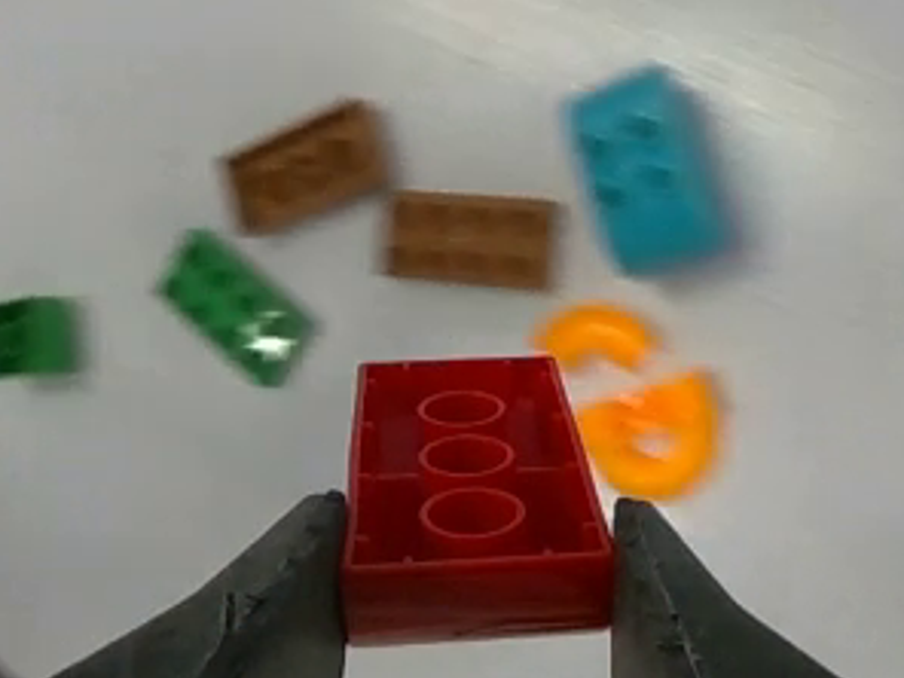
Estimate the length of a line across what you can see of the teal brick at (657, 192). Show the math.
Real size ≈ 6.4 cm
Edges: (621, 77), (683, 272)
Size in the image = √((683 - 621)² + (272 - 77)²) = 205 px
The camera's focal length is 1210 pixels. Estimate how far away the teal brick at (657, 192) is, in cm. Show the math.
Depth = focal length · real size / size in the image = 1210 · 6.4 / 205 = 37.8 cm
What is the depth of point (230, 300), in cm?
46.5
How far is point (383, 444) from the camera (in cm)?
17.2
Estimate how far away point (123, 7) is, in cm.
48.9
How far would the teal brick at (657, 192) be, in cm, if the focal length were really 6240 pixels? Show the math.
Depth = focal length · real size / size in the image = 6240 · 6.4 / 205 = 194.8 cm
